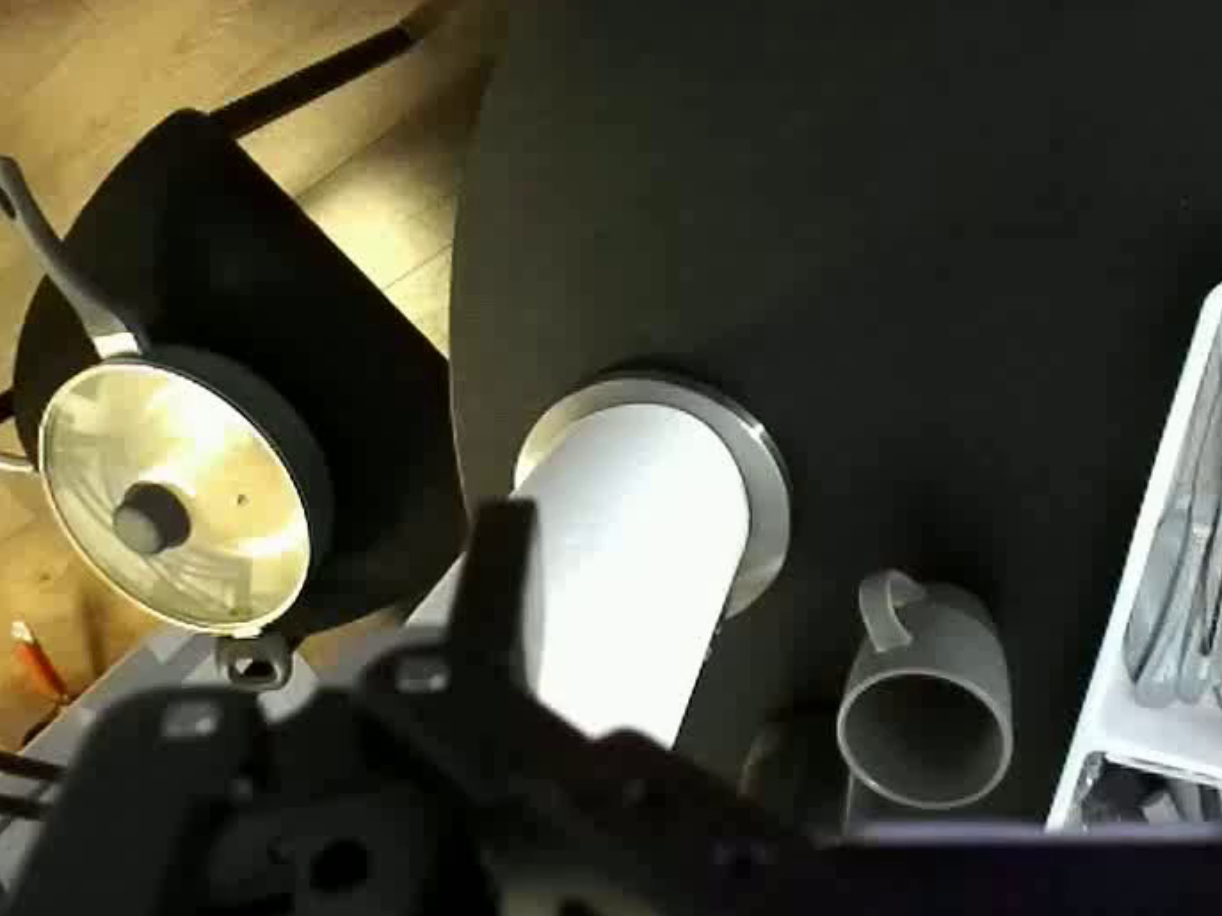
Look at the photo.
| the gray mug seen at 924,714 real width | 8.1cm |
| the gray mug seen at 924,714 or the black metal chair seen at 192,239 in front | the gray mug |
